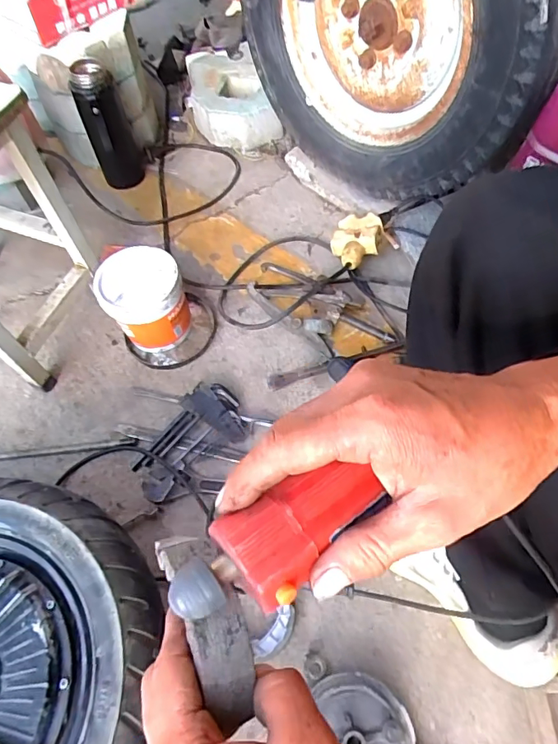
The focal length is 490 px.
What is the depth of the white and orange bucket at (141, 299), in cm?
75.6
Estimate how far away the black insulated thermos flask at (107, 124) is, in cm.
87.9
